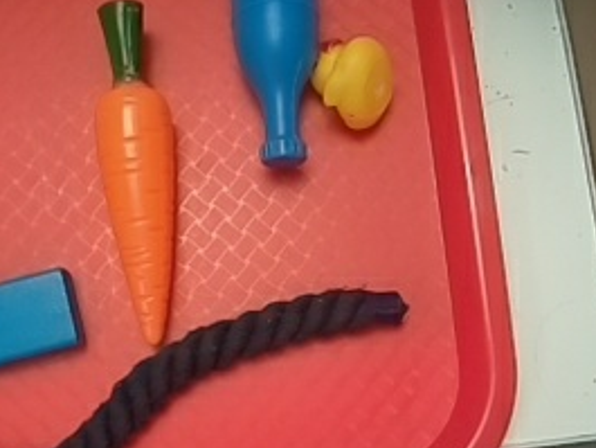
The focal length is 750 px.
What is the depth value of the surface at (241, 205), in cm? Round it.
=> The surface at (241, 205) sits about 29 cm away.
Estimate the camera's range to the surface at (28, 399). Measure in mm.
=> Its depth is about 276 mm.
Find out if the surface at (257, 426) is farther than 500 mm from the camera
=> no
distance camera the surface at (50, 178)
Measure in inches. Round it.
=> I'd estimate 11 in.
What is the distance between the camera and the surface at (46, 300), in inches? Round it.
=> The depth is 11 in.
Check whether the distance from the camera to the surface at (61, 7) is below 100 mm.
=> no
